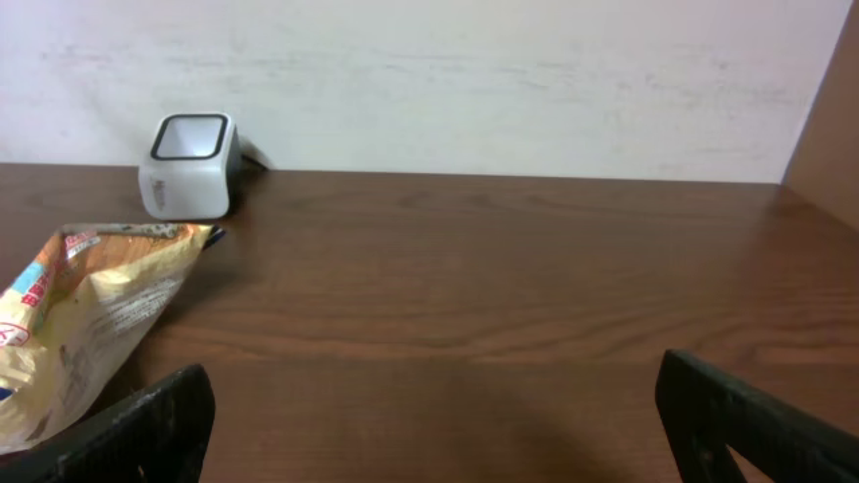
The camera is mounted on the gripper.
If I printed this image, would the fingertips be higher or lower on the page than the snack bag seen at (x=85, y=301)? Lower.
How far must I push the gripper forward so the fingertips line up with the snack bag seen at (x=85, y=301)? 15.2 centimeters.
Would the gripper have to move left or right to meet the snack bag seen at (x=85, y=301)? Left.
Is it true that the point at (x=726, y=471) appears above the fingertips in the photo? No.
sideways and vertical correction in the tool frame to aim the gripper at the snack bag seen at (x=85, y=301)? Left: 21.0 centimeters, then down: 7.3 centimeters.
